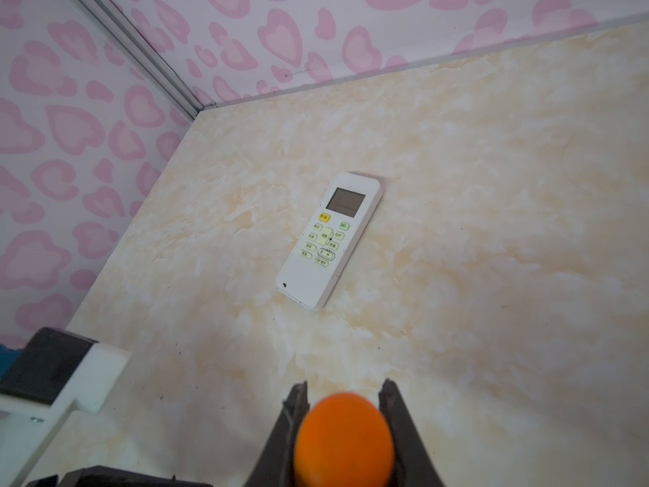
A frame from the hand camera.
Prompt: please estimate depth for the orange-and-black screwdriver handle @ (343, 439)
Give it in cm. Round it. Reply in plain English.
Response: 7 cm.

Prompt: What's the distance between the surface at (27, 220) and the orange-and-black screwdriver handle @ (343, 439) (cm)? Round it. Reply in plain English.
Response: It comes to 60 cm.

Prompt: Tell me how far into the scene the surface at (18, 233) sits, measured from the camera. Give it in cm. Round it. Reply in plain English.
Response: About 44 cm.

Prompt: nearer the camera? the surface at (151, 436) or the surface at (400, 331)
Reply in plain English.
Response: It's the surface at (400, 331).

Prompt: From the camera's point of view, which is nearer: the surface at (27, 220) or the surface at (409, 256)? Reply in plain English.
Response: That would be the surface at (409, 256).

